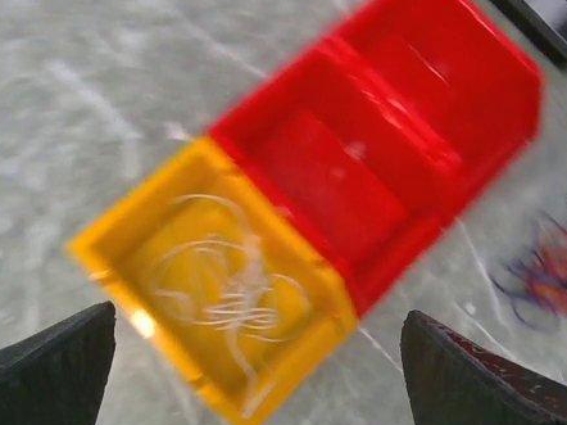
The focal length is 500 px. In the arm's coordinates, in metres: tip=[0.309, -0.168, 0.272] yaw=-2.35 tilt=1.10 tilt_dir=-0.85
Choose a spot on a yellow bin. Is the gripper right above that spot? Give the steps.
Yellow bin: pixel (211, 275)
Going straight down, the gripper lands at: (226, 351)
Gap right in the image ≈ -0.015 m
Gap up in the image ≈ 0.061 m
Image right, in the arm's axes = (cos(yaw), sin(yaw)) = (cos(-2.35), sin(-2.35)) = (-0.703, -0.711)
Image up, in the arm's axes = (-sin(yaw), cos(yaw)) = (0.711, -0.703)
Move = gap right · image right + gap up · image up = -0.015 · (-0.703, -0.711) + 0.061 · (0.711, -0.703) = (0.054, -0.032) m
Goal = tip + move = (0.309, -0.168) + (0.054, -0.032) = (0.363, -0.200) m
Length of the move = √(0.054² + (-0.032)²) = 0.063 m
Lined up (within 0.02 m)? 0.063 ≥ 0.02, so no
